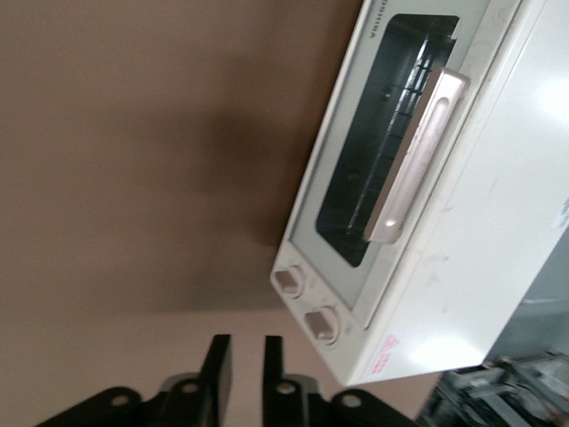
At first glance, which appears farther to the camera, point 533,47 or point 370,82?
point 370,82

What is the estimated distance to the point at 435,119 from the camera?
277 millimetres

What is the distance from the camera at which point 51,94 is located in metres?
0.33

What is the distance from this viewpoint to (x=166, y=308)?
478 millimetres

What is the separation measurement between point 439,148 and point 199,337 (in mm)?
395

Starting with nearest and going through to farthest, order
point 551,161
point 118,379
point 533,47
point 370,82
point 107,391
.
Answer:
point 107,391
point 533,47
point 551,161
point 370,82
point 118,379

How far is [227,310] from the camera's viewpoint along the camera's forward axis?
524 millimetres

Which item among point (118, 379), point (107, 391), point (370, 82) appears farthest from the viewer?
point (118, 379)

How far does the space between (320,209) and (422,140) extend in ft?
0.54

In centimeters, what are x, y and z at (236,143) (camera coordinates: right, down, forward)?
(-5.2, -7.6, 42.4)

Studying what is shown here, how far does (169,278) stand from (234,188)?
0.13 metres

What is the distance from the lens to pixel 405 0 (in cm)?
34.1

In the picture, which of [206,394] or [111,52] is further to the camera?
[111,52]

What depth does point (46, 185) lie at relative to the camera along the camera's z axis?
0.36m

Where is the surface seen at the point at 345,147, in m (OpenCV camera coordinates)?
(0.063, -0.068, 0.406)

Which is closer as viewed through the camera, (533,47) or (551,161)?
(533,47)

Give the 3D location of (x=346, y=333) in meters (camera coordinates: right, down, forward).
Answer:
(0.057, 0.111, 0.357)

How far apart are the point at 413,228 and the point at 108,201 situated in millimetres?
291

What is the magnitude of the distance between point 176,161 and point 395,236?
0.23m

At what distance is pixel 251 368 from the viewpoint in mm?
598

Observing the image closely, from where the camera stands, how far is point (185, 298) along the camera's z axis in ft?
1.59

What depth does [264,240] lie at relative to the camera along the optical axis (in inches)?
19.70

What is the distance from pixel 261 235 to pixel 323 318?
150 mm
